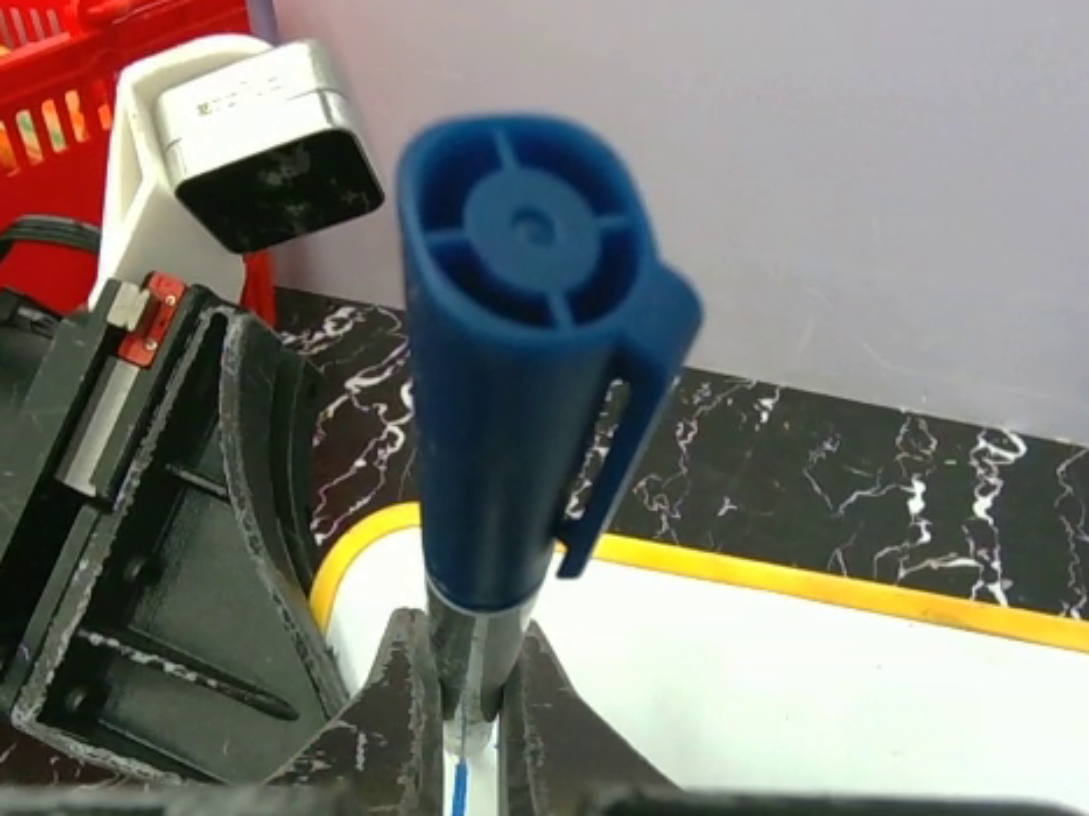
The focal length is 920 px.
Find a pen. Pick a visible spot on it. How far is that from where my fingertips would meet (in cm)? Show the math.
Where the fingertips would meet: at (478, 644), depth ≈ 14.9 cm
Pen: at (544, 299), depth ≈ 4.9 cm
Ahead = object depth - fingertip depth = 4.9 - 14.9 = -10.0 cm
Right of the fingertips ≈ 0.5 cm
Down from the fingertips ≈ -3.1 cm
Straight-line distance = √(ahead² + right² + down²) = √((-10.0)² + 0.5² + (-3.1)²) = 10.5 cm
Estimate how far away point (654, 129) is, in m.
0.521
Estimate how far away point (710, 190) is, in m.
0.529
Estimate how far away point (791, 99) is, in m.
0.476
